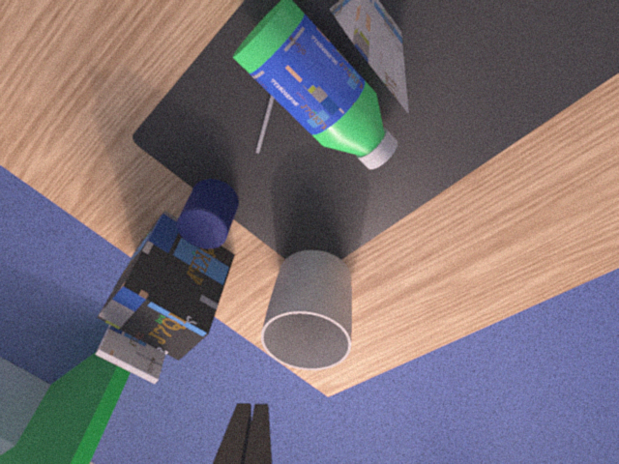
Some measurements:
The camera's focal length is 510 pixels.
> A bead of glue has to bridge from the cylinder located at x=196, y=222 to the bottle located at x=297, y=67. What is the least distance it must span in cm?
~11 cm.
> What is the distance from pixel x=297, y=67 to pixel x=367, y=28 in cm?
~6 cm.
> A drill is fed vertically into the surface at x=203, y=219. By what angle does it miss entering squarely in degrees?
~0°.
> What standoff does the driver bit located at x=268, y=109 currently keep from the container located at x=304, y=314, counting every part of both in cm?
~11 cm.
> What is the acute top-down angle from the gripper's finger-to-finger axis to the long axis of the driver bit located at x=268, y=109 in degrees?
~75°.
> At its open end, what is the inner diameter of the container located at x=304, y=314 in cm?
~8 cm.
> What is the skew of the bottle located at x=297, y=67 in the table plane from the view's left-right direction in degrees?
~46°.
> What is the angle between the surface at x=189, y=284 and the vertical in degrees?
~0°.
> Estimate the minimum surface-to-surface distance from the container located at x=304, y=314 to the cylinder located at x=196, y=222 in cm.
~7 cm.
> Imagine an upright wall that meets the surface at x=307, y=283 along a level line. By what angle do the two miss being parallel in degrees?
~2°.
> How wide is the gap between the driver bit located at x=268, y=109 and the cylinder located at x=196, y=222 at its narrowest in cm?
~5 cm.
